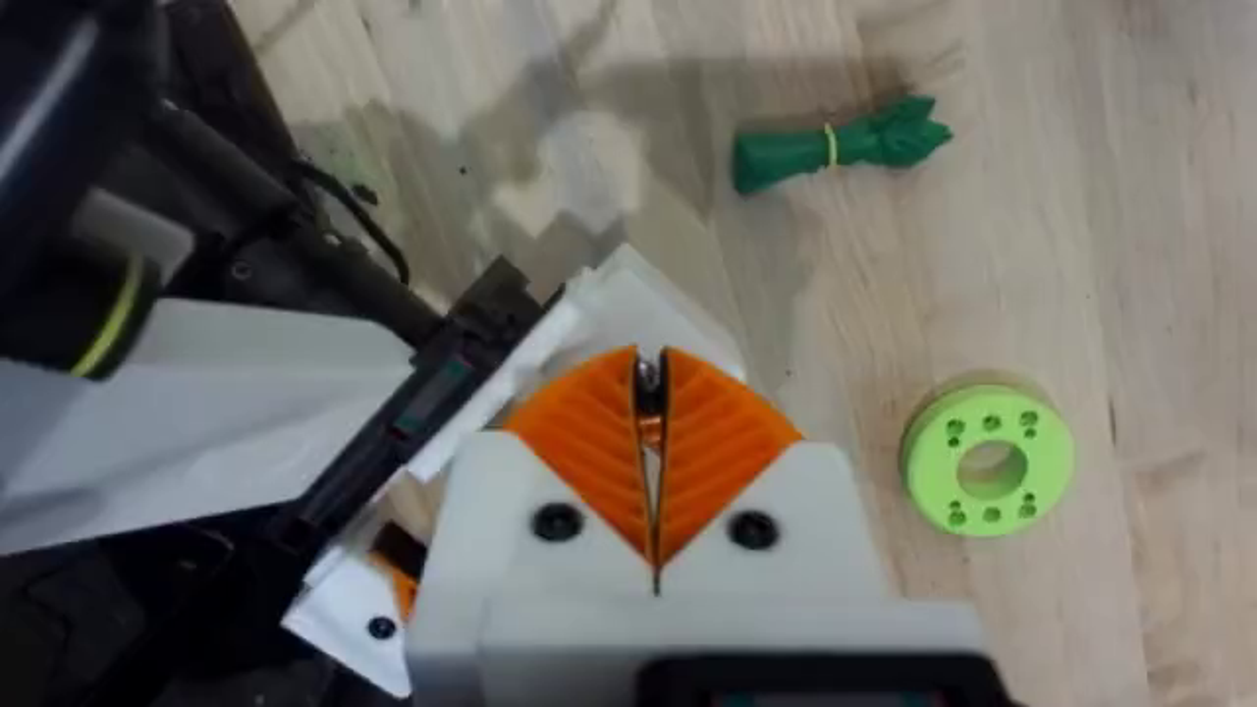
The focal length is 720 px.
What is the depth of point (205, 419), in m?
0.154
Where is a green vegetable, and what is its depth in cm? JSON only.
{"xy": [841, 144], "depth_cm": 34.1}
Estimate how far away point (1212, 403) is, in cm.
39.9
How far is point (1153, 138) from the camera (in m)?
0.357
